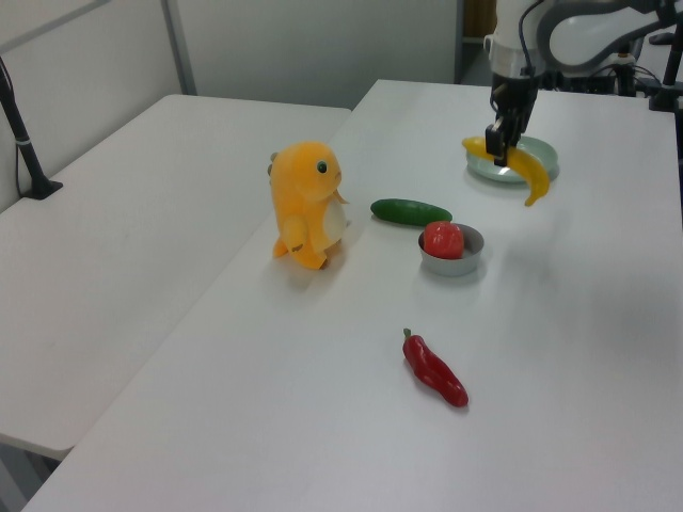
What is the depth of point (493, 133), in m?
1.073
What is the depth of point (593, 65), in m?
0.889
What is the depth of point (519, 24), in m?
0.963
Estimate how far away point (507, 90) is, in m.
1.044
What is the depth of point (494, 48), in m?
1.018
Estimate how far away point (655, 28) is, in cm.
83.6
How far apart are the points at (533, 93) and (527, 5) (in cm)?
15.3
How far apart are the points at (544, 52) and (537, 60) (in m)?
0.105
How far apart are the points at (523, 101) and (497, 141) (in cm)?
7.4
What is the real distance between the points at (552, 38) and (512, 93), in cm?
17.0
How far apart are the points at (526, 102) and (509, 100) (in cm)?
2.8
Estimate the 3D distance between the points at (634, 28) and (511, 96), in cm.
23.4
